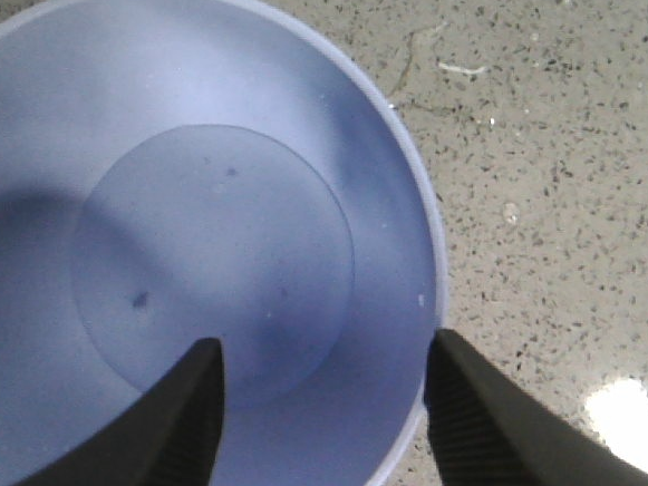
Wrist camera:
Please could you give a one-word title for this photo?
Bowl

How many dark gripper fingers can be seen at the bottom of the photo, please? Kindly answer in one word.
Two

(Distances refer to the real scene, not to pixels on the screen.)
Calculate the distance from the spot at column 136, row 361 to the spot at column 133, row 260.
3.6 centimeters

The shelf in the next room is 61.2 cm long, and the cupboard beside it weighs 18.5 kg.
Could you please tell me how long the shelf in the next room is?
The shelf in the next room is 61.2 cm long.

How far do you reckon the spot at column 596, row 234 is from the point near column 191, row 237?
14.6 centimeters

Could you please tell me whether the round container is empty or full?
The round container is empty.

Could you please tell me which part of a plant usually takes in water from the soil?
The roots usually take in water from the soil.

